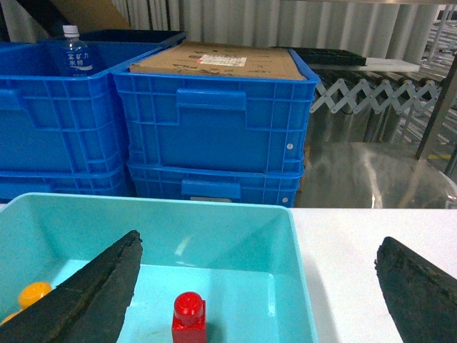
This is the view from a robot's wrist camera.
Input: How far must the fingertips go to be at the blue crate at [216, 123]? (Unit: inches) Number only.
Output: 14.5
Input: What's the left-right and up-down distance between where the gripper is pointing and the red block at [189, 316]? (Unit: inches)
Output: left by 1.9 and down by 6.3
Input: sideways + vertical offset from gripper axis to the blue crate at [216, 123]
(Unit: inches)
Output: left by 1.6 and down by 3.2
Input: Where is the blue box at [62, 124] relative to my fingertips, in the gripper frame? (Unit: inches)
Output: left by 10.6, down by 2.9 and forward by 12.9
